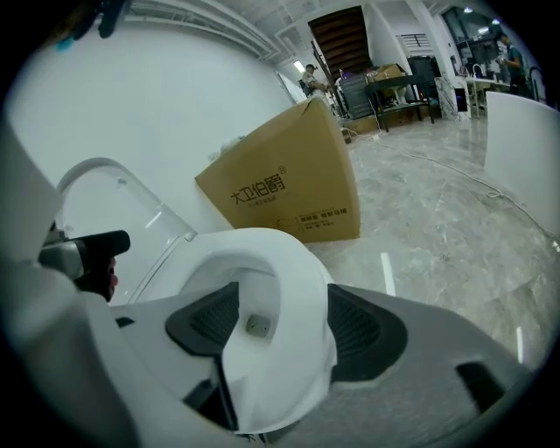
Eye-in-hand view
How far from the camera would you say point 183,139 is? Point 183,139 lies at roughly 678 mm from the camera.
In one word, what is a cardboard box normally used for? Packaging
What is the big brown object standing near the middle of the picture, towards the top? It is a cardboard box with dark printing on it.
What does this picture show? A wide-angle view from a gripper held over a white toilet with its lid raised, in a bright indoor room with a shiny floor and a cardboard box nearby.
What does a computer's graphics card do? It processes and produces the images that are shown on the screen.
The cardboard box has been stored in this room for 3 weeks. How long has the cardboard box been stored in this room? 3 weeks
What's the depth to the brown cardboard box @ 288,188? The range from the camera to the brown cardboard box @ 288,188 is 564 mm.
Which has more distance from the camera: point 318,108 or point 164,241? In terms of distance to the camera, between point 164,241 and point 318,108 the larger belongs to point 164,241.
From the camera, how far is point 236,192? Seen from the camera, point 236,192 lies at a depth of 683 mm.
